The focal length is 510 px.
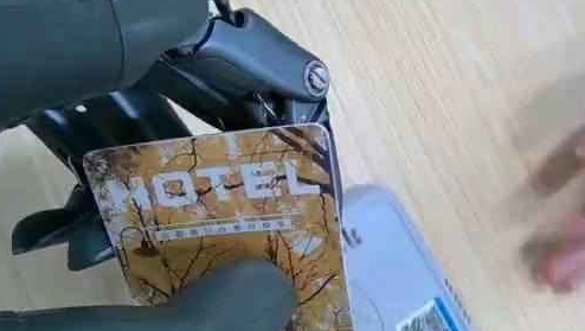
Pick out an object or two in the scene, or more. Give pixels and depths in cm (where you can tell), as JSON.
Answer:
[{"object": "sensor", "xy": [396, 324], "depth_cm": 19.3}, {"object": "card", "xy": [236, 252]}]

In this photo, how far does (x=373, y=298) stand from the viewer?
0.633ft

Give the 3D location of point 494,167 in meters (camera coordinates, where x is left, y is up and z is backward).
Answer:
(-0.110, -0.002, -0.278)

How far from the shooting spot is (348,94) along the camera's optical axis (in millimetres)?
256

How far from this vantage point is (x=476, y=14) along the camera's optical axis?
312 millimetres

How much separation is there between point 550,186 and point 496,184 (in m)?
0.040

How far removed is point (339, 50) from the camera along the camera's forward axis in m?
0.263

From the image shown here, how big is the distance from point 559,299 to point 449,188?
86 millimetres

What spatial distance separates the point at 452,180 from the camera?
263 millimetres

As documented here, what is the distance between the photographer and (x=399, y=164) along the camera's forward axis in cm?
25.4

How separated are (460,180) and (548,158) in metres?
0.071

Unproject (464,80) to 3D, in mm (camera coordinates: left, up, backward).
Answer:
(-97, 48, -291)

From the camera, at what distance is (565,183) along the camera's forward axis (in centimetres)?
29.5

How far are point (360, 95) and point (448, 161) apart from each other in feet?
0.191

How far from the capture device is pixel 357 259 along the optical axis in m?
0.195
